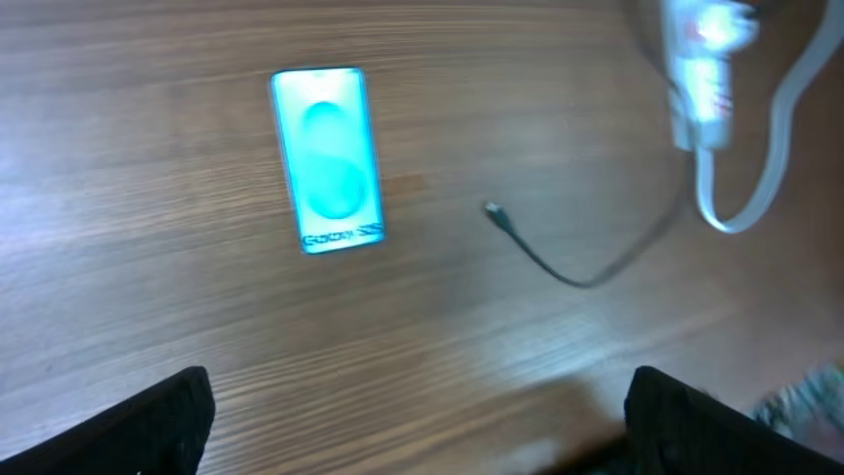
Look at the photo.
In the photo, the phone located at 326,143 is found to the left of the gripper.
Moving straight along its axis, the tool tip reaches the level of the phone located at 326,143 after 27.5 centimetres.
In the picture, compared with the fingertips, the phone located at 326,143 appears higher.
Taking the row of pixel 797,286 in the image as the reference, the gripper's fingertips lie below it.
